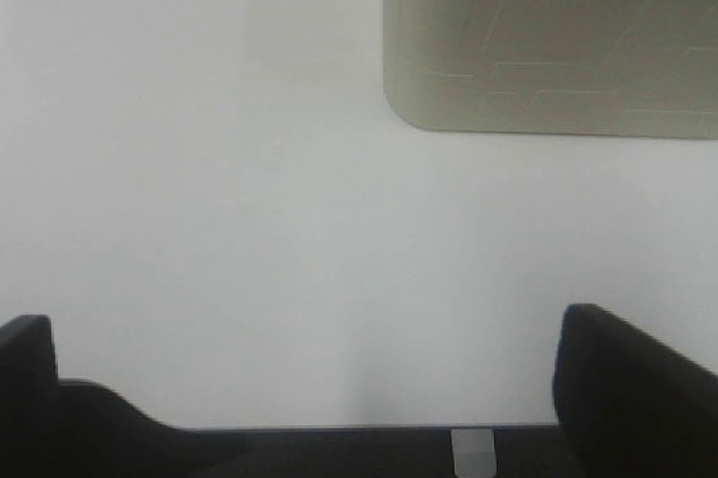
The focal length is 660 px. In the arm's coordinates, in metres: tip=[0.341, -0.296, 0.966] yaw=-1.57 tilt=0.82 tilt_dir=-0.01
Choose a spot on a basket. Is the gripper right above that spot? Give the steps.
Basket: at (551, 26)
Going straight down, the gripper lands at: (288, 442)
Gap right in the picture ≈ 0.096 m
Gap up in the picture ≈ 0.136 m
Picture right, in the arm's axes = (cos(yaw), sin(yaw)) = (cos(-1.57), sin(-1.57)) = (0.001, -1.000)
Picture up, in the arm's axes = (-sin(yaw), cos(yaw)) = (1.000, 0.001)
Move = gap right · picture right + gap up · picture up = 0.096 · (0.001, -1.000) + 0.136 · (1.000, 0.001) = (0.136, -0.096) m
Target = tip + move = (0.341, -0.296) + (0.136, -0.096) = (0.477, -0.392) m
Length of the move = √(0.136² + (-0.096)²) = 0.166 m
Lined up (within 0.02 m)? 0.166 ≥ 0.02, so no
